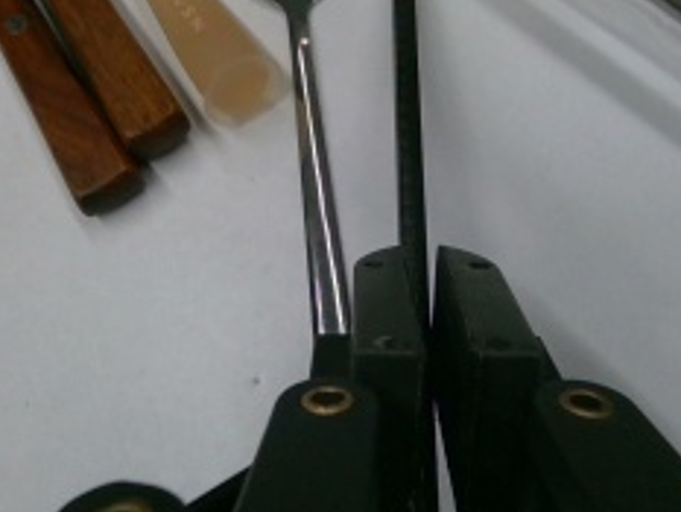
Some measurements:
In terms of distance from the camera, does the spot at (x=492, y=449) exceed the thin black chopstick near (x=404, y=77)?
No

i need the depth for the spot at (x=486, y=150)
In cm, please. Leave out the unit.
15.0

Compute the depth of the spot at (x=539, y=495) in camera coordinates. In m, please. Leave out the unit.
0.067

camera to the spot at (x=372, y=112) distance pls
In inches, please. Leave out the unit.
6.2

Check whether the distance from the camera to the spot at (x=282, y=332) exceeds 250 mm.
No

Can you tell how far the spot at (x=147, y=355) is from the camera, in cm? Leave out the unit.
13.9

